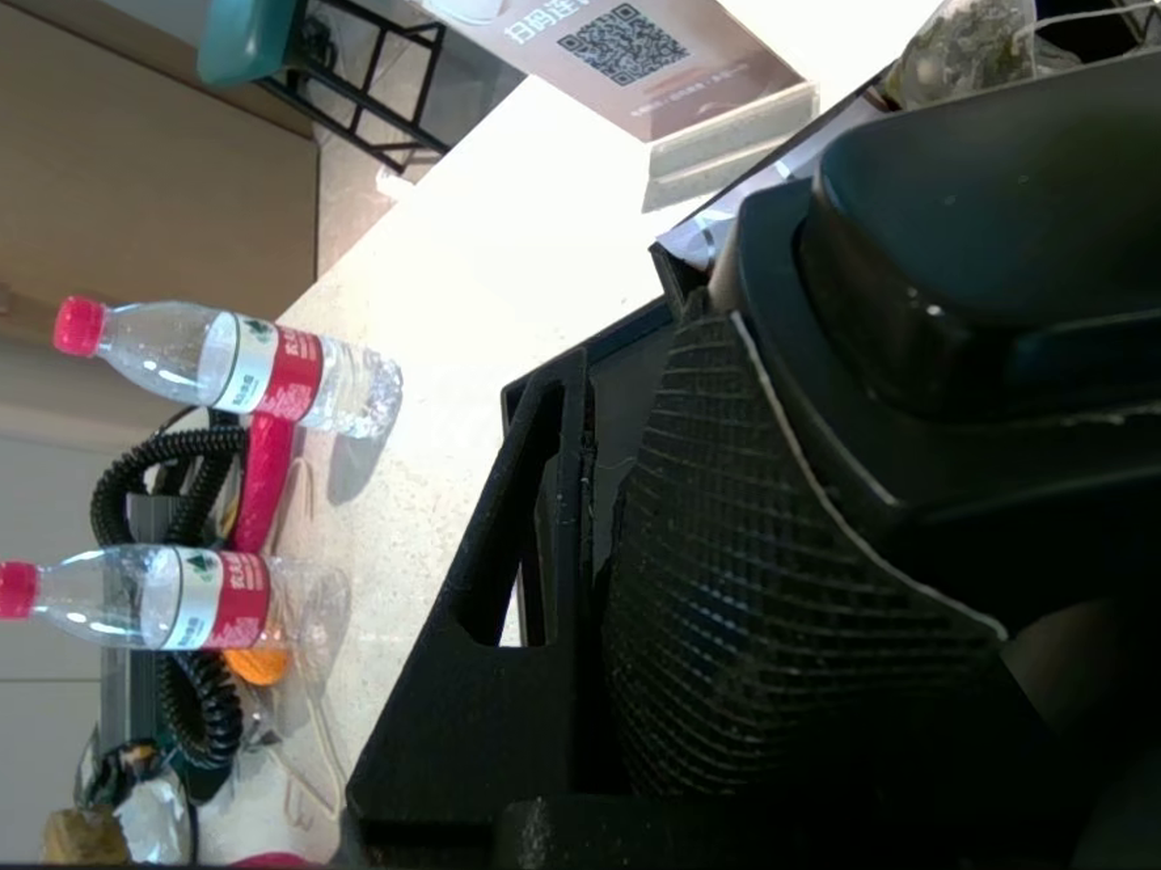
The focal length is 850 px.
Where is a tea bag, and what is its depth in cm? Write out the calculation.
Pixel: (972, 36)
Opposite edges: (903, 52), (1035, 13)
Size in pixels = √((1035 - 903)² + (52 - 13)²) = 138 px
Real size ≈ 3.7 cm
Distance from the camera = focal length × real size / size in pixels = 850 × 3.7 / 138 = 22.8 cm
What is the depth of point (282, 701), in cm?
63.2
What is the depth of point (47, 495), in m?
1.79
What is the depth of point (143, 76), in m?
2.46
